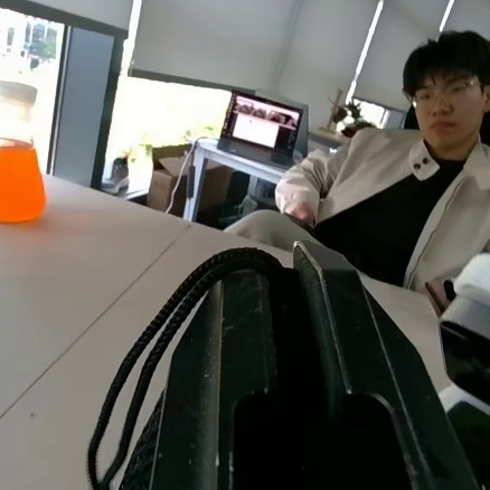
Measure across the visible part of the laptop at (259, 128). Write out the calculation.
Real span ≈ 27.4 cm
Opposite edges: (225, 119), (297, 139)
Span in pixels = √((297 - 225)² + (139 - 119)²) = 75 px
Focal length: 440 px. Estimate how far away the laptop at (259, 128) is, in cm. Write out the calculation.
Distance = focal length · real span / span in pixels = 440 · 27.4 / 75 = 160.7 cm
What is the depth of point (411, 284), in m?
0.900
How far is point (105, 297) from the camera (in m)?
0.449
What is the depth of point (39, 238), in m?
0.531
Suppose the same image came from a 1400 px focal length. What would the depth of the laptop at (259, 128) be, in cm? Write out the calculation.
Distance = focal length · real span / span in pixels = 1400 · 27.4 / 75 = 511.5 cm
